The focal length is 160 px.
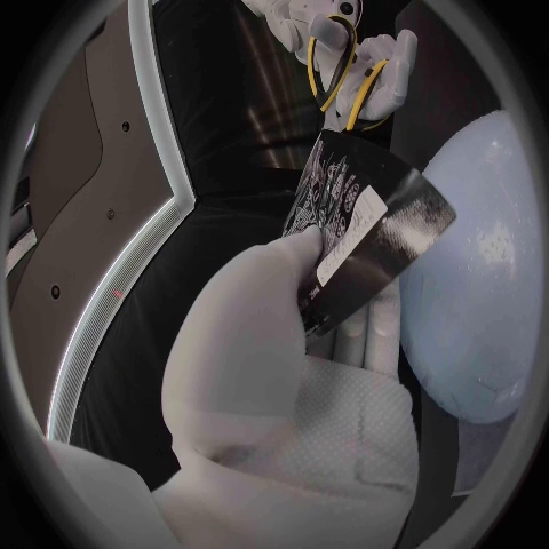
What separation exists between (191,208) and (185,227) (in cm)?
20.7

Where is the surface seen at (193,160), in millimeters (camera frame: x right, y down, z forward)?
(-699, -777, 1087)

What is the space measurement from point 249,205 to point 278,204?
0.788 feet

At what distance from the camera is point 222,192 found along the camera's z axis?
50.13 inches

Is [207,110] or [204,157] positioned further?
[204,157]

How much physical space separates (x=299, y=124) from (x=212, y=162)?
72.5cm

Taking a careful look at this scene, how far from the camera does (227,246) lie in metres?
1.014

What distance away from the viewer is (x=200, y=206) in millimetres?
1389

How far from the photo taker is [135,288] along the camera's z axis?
90.3 cm

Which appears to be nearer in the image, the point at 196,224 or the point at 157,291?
the point at 157,291

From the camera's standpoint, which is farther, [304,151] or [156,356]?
[304,151]

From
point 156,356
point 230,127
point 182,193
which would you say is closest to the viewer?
point 156,356

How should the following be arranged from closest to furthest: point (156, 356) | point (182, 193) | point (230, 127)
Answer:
point (156, 356) → point (230, 127) → point (182, 193)

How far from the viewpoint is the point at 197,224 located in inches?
47.98

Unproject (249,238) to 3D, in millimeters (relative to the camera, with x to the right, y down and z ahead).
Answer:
(-175, -194, 1024)

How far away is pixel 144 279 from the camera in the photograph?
94.5 centimetres

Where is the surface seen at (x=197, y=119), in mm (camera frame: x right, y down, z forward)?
(-568, -896, 830)

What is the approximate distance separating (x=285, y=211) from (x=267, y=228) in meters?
0.177

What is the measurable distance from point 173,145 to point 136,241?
0.673 m

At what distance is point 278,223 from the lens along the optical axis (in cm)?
106.6

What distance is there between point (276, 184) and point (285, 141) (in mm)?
288

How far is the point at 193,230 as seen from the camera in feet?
3.863

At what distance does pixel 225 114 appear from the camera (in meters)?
0.800
